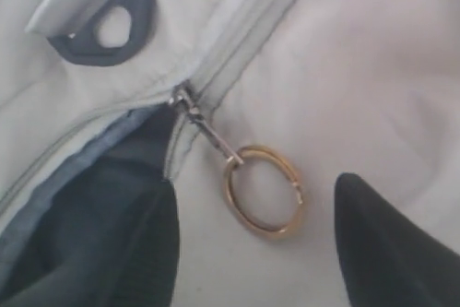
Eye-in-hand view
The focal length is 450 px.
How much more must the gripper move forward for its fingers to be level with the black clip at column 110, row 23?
60 millimetres.
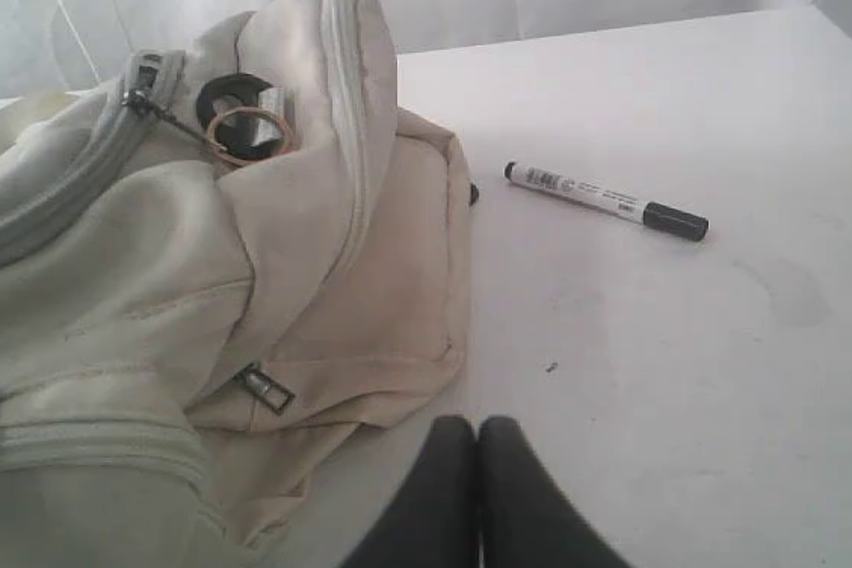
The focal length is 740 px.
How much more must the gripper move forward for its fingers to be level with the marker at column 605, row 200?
331 millimetres.
